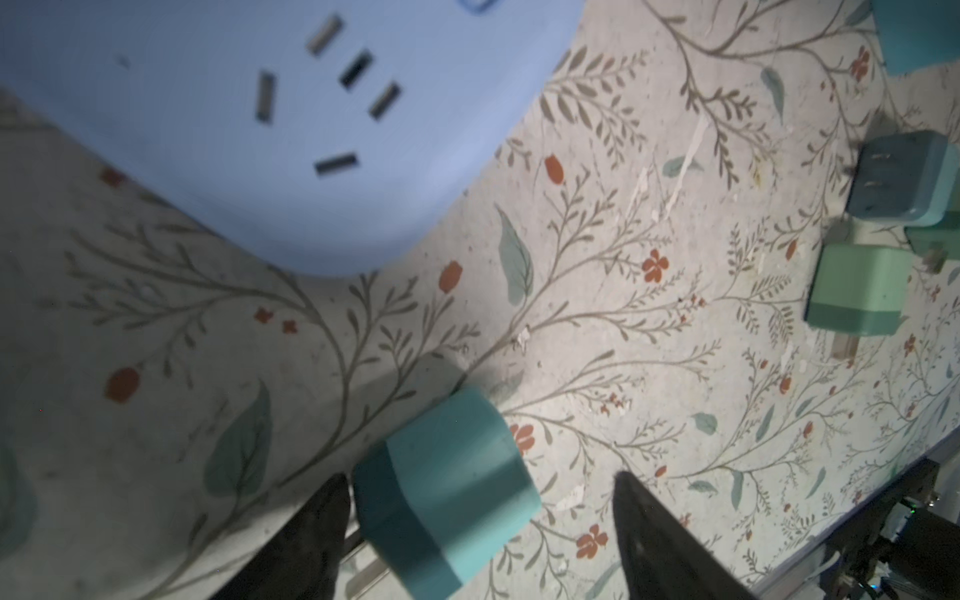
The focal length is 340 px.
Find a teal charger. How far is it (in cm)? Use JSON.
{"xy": [445, 490], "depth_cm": 9.0}
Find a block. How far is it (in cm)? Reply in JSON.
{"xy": [858, 294], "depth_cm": 17.8}
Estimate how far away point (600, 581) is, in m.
0.168
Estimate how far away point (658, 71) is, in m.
0.123
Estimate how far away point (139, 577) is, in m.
0.087
